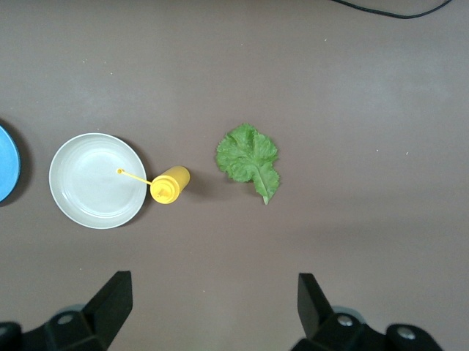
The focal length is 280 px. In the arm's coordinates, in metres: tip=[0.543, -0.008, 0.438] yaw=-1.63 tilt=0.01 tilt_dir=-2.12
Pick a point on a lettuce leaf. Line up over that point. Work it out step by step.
Lettuce leaf: at (249, 159)
Spot straight below the gripper: (228, 180)
Offset right in the image ≈ 0.043 m
Offset up in the image ≈ 0.044 m
Image right, in the arm's axes = (cos(yaw), sin(yaw)) = (cos(-1.63), sin(-1.63)) = (-0.059, -0.998)
Image up, in the arm's axes = (-sin(yaw), cos(yaw)) = (0.998, -0.059)
Move = offset right · image right + offset up · image up = 0.043 · (-0.059, -0.998) + 0.044 · (0.998, -0.059) = (0.041, -0.046) m
Target = tip + move = (0.543, -0.008) + (0.041, -0.046) = (0.584, -0.054) m
Length of the move = √(0.041² + (-0.046)²) = 0.062 m
Lined up before moving (within 0.02 m)? 0.062 ≥ 0.02, so no
